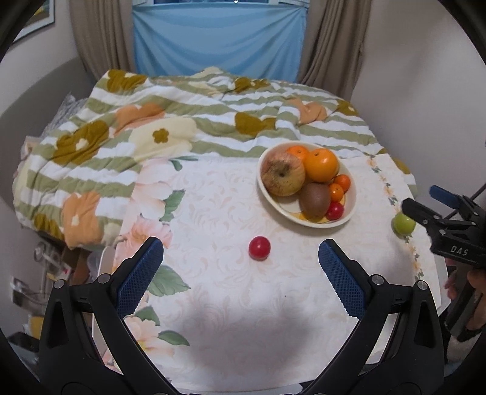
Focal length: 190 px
If the green fruit at (400, 224) tows the small red tomato at (258, 249) behind it, which way is the pair heading in the image, right or left? right
Which side of the green fruit at (400, 224) would you tap to send it toward the middle of the picture, left or right? right
